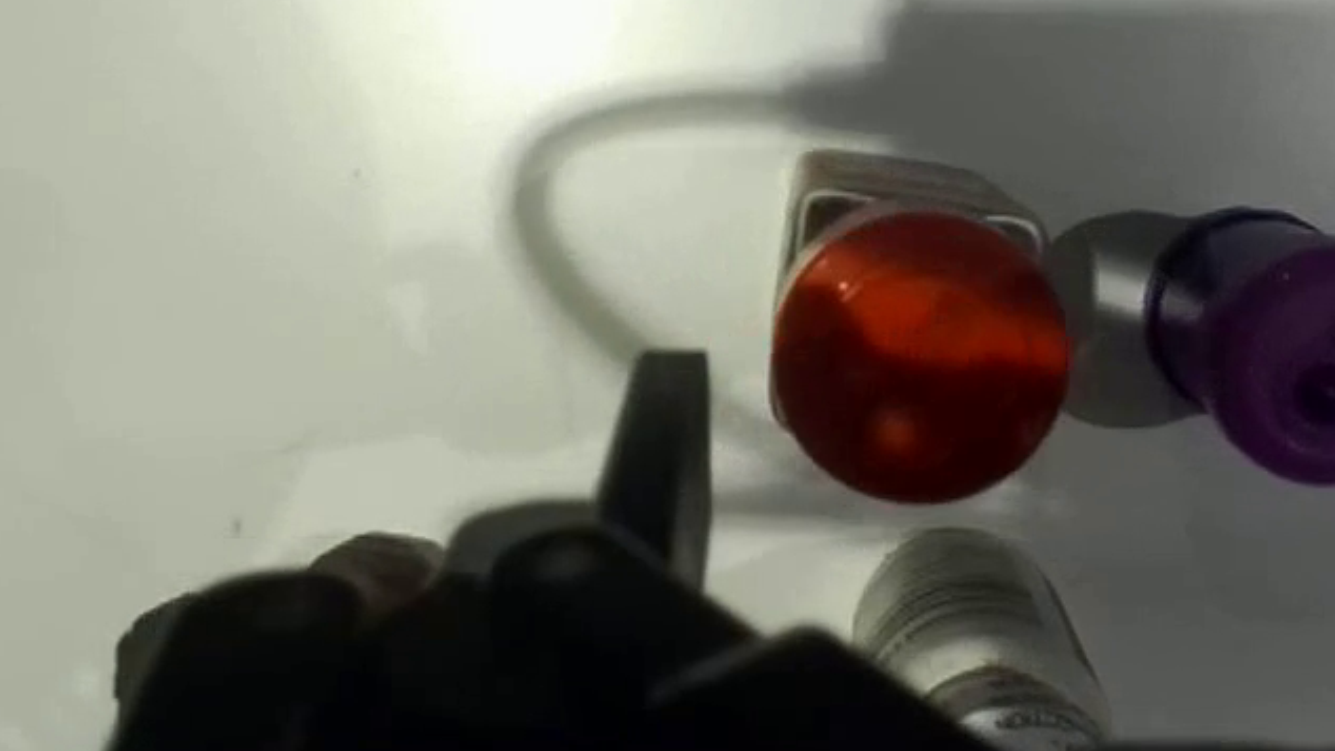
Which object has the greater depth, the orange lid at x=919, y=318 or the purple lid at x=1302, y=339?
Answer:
purple lid
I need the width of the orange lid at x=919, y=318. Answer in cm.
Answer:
4.2
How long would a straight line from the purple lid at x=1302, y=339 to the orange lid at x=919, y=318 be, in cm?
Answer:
9.1
